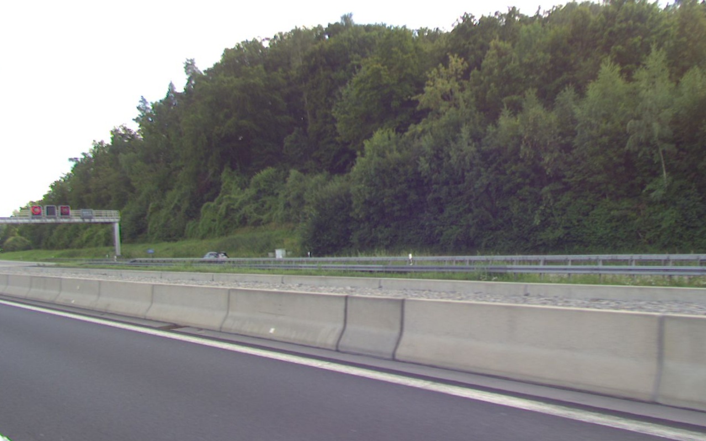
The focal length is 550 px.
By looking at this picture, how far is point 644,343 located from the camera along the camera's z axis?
17.3ft

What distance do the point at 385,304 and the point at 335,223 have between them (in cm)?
5194

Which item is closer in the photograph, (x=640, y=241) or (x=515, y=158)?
(x=640, y=241)

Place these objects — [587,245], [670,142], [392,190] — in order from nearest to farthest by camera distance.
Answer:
[670,142]
[587,245]
[392,190]

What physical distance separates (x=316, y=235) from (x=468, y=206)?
19990 mm

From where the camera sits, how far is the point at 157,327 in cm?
1260

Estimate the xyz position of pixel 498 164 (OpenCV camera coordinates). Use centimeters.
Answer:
(1220, -456, 4535)

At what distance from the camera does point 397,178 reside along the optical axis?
50.6 m

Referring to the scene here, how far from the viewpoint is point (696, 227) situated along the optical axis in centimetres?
3397

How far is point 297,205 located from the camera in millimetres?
75594

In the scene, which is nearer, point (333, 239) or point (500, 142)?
point (500, 142)

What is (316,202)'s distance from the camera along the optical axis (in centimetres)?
6225

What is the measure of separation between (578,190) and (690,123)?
841cm

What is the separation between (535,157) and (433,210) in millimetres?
11155

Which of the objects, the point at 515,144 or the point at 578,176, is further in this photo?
the point at 515,144

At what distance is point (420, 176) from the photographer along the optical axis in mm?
50253

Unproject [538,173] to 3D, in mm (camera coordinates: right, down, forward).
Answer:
(16566, -4106, 47925)

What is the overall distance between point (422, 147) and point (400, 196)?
473 centimetres

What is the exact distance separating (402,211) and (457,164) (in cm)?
917

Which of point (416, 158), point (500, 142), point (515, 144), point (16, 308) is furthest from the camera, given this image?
point (416, 158)

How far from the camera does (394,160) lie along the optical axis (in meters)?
51.0

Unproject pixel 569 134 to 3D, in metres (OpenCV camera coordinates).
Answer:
(17.04, -6.55, 42.15)

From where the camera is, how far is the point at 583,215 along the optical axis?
3924cm
